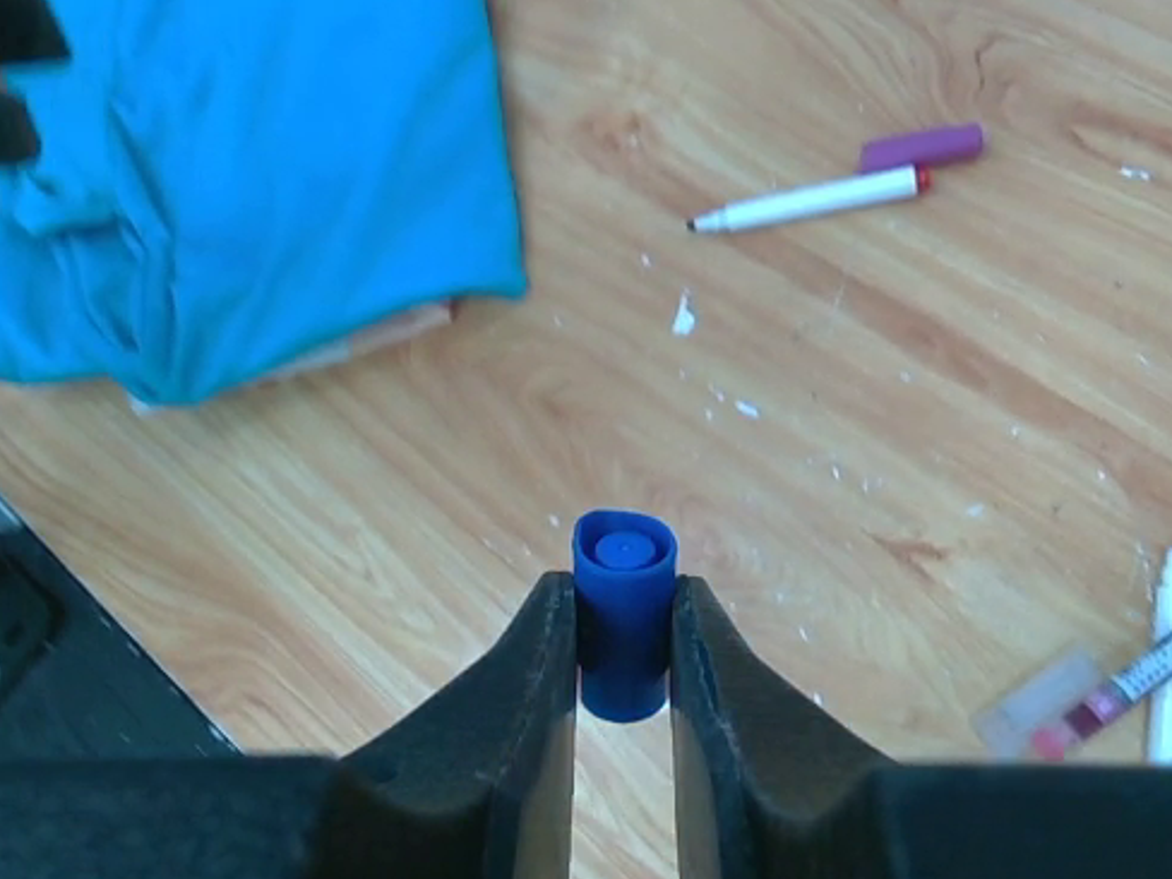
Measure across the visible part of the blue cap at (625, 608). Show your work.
Physical span ≈ 3.2 cm
Opposite edges: (625, 512), (625, 721)
Span in pixels = 721 − 512 = 209 px
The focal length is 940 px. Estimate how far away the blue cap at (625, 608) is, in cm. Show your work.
Distance = focal length × physical span ÷ span in pixels = 940 × 3.2 ÷ 209 = 14.4 cm
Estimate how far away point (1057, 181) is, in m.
0.319
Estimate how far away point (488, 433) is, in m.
0.348
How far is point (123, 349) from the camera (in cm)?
34.9
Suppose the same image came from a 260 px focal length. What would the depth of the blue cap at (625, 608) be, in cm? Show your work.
Distance = focal length × physical span ÷ span in pixels = 260 × 3.2 ÷ 209 = 4.0 cm
